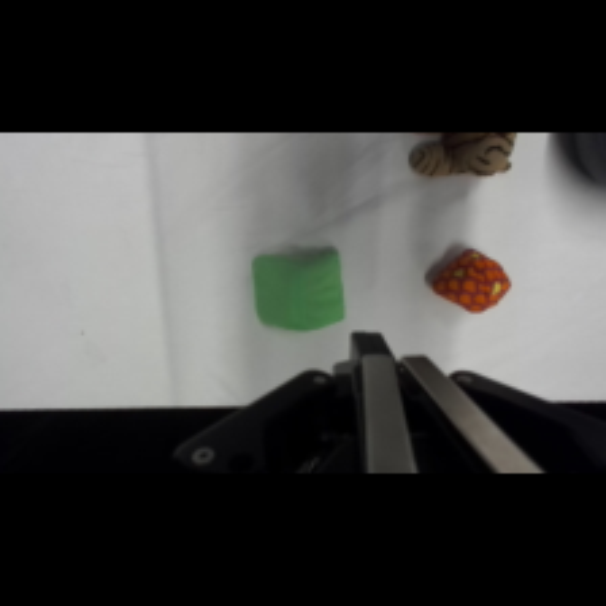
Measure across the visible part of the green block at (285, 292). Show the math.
True size ≈ 9.7 cm
Endpoints: (255, 295), (341, 287)
Apparent size = sqrt((341 - 255)^2 + (295 - 287)^2) = 86 px
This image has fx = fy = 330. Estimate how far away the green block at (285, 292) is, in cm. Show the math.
Depth = focal length * true size / apparent size = 330 * 9.7 / 86 = 37.2 cm
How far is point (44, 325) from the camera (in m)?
0.39
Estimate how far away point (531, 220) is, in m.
0.37
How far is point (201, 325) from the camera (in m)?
0.39
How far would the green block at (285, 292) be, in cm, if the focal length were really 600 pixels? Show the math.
Depth = focal length * true size / apparent size = 600 * 9.7 / 86 = 67.7 cm
